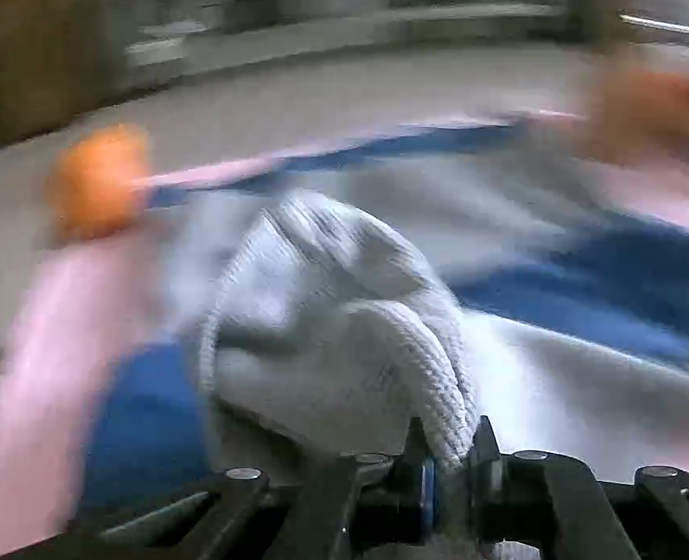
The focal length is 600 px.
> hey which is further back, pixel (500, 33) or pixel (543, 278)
pixel (500, 33)
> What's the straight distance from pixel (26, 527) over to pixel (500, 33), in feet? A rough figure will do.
8
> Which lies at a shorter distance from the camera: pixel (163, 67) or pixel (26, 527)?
pixel (26, 527)
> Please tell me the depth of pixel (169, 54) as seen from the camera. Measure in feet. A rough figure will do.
7
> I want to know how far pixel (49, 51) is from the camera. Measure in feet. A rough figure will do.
6
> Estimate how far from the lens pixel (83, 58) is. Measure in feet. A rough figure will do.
7
